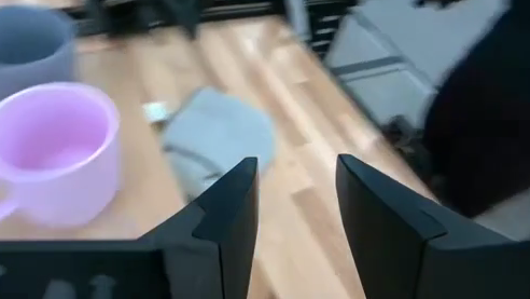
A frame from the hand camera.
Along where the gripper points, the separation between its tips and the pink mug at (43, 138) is 16.7 cm.
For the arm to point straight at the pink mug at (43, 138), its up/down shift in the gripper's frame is 6.6 cm down.
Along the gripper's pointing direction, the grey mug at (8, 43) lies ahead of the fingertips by 22.4 cm.
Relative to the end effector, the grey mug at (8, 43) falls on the left.
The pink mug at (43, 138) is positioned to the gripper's left.
